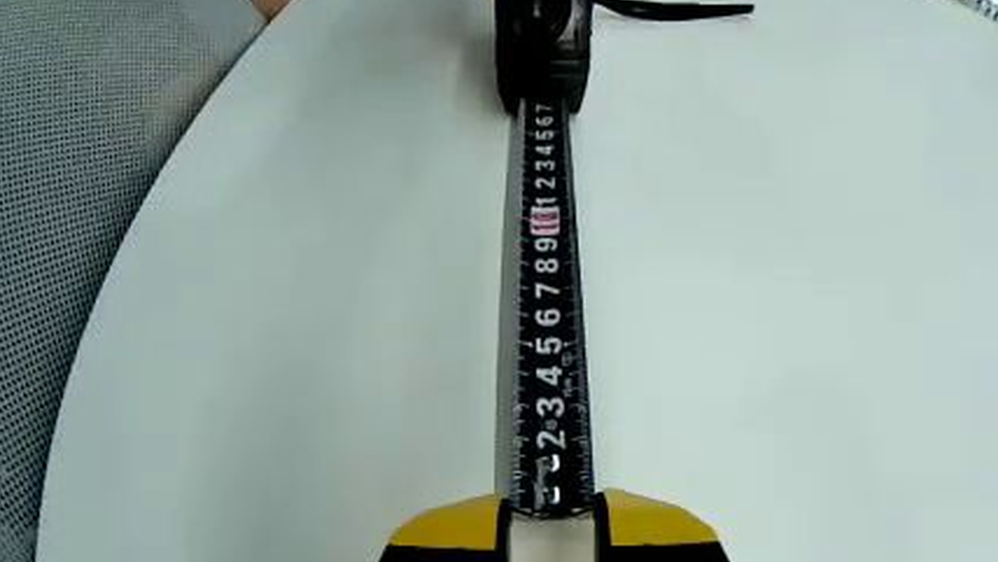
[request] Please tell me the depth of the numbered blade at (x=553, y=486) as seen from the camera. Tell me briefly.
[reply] In camera coordinates, the numbered blade at (x=553, y=486) has a depth of 12.5 cm.
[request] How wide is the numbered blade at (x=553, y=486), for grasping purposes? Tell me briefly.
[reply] Edge to edge, the numbered blade at (x=553, y=486) spans 2.1 cm.
